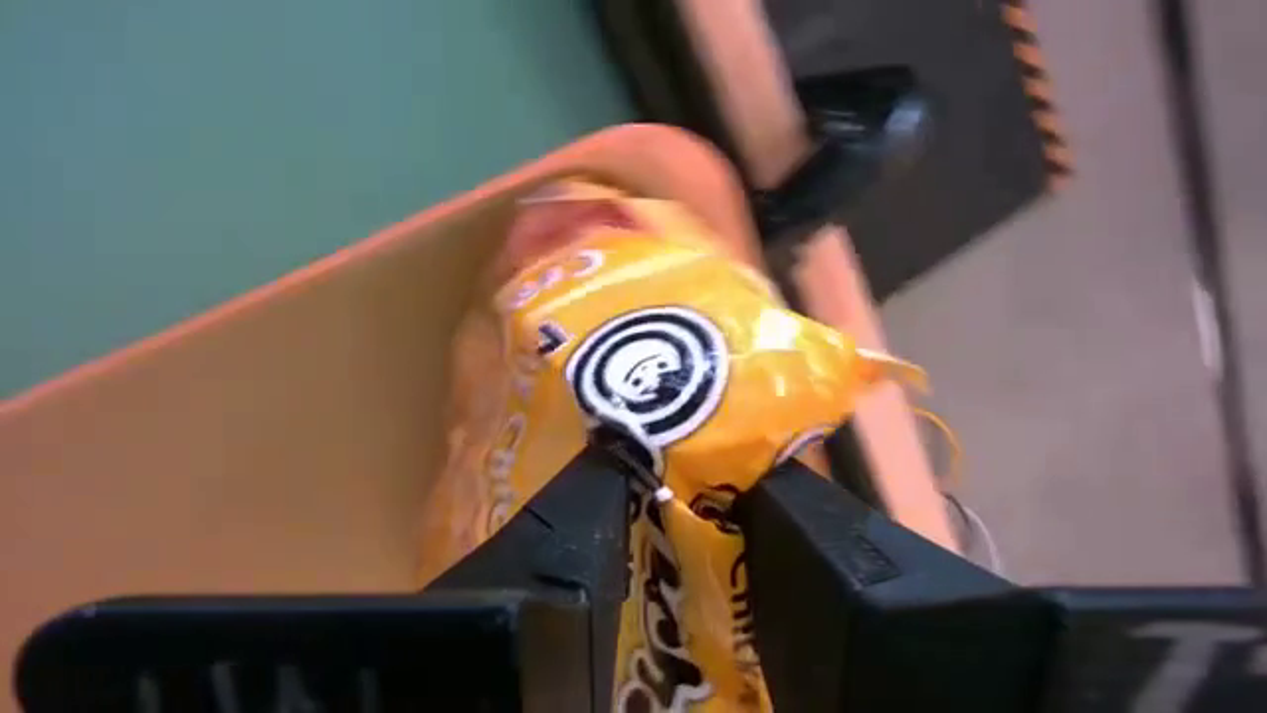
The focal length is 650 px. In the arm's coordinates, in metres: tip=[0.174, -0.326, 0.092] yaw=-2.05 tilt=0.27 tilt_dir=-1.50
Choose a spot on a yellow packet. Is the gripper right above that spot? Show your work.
Yellow packet: pixel (654, 428)
Going straight down, the gripper lands at: (594, 355)
Error right in the image ≈ -0.011 m, after correcting for the viewing angle (in raw pixels, the point is right of the landing spot)
Error up in the image ≈ 0.014 m, after correcting for the viewing angle (in raw pixels, the point is below the landing spot)
Image right, in the arm's axes = (cos(yaw), sin(yaw)) = (cos(-2.05), sin(-2.05)) = (-0.461, -0.887)
Image up, in the arm's axes = (-sin(yaw), cos(yaw)) = (0.887, -0.461)
Move = error right × image right + error up × image up = -0.011 × (-0.461, -0.887) + 0.014 × (0.887, -0.461) = (0.017, 0.003) m
Goal = tip + move = (0.174, -0.326) + (0.017, 0.003) = (0.191, -0.323) m
Distance to move = √(0.017² + 0.003²) = 0.017 m
Lined up (within 0.02 m)? 0.017 < 0.02, so yes
